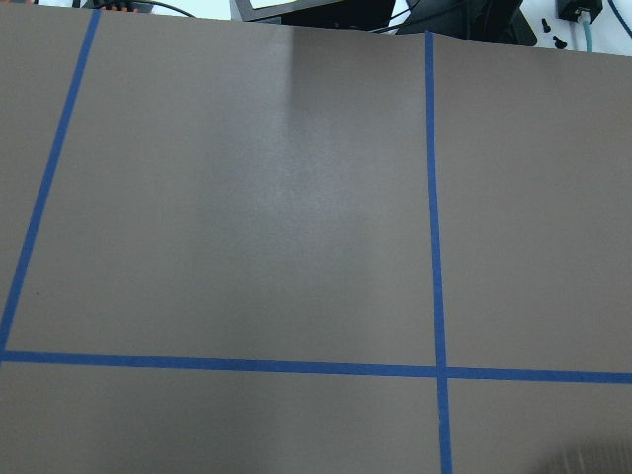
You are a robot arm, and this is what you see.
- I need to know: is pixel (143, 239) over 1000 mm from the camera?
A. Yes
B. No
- B.
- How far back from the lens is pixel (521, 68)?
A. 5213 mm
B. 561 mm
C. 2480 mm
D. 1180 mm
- B.
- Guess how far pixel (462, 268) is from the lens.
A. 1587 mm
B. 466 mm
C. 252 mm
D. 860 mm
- B.
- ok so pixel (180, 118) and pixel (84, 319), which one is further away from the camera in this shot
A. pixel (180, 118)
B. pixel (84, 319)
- A.
